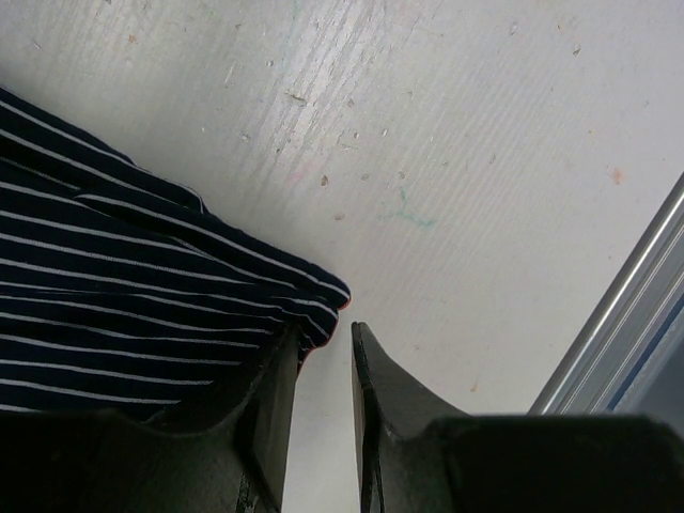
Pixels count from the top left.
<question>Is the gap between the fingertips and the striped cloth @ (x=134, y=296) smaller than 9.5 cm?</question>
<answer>Yep.</answer>
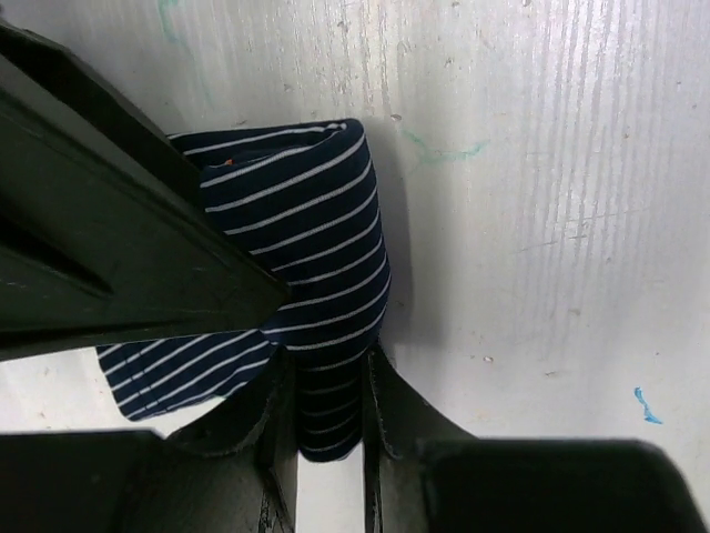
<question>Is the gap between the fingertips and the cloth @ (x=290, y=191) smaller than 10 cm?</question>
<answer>Yep.</answer>
